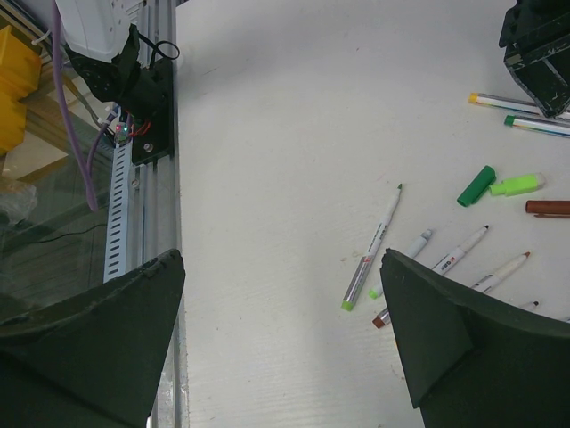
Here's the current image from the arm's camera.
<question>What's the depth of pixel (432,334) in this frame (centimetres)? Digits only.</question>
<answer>9.8</answer>
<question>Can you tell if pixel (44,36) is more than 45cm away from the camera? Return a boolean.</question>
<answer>True</answer>
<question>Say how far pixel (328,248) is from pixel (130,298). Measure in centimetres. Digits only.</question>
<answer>27.0</answer>
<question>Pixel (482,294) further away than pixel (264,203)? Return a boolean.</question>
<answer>False</answer>
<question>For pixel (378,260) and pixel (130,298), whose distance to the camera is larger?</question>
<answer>pixel (378,260)</answer>
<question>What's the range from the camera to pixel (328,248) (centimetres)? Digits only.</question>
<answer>35.3</answer>
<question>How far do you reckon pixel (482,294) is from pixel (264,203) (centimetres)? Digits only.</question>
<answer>31.8</answer>
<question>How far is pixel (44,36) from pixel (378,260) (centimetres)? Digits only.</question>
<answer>80.9</answer>
